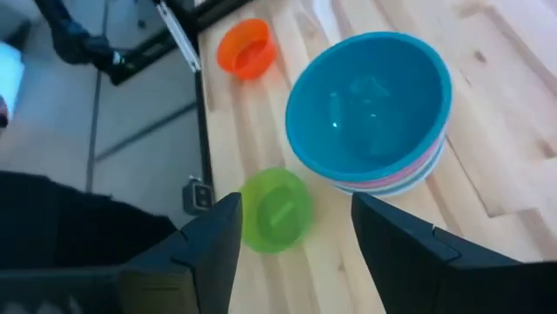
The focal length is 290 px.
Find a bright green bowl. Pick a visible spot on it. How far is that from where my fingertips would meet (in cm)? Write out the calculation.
Where the fingertips would meet: at (304, 204), depth ≈ 10.9 cm
Bright green bowl: at (275, 195), depth ≈ 44.2 cm
Ahead = object depth - fingertip depth = 44.2 - 10.9 = 33.3 cm
Right of the fingertips ≈ -1.2 cm
Down from the fingertips ≈ 4.3 cm
Total distance = √(ahead² + right² + down²) = √(33.3² + (-1.2)² + 4.3²) = 33.6 cm
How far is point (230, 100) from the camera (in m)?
0.56
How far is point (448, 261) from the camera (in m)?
0.06
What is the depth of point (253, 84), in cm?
54.7
